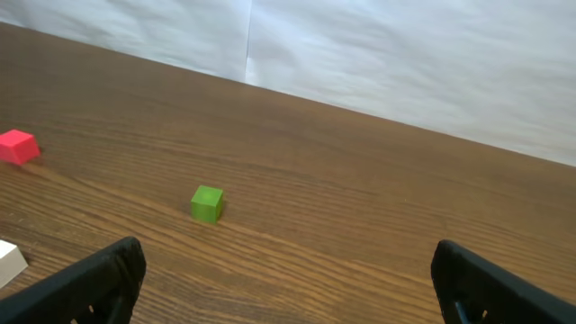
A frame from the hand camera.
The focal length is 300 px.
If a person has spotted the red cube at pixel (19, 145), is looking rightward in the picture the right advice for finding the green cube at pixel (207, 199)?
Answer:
yes
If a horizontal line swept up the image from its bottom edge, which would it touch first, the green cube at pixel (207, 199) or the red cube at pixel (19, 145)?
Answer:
the green cube
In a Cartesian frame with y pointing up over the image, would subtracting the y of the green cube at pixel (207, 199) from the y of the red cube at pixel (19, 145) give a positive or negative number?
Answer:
positive
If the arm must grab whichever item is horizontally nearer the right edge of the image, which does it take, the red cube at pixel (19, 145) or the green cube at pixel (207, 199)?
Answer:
the green cube
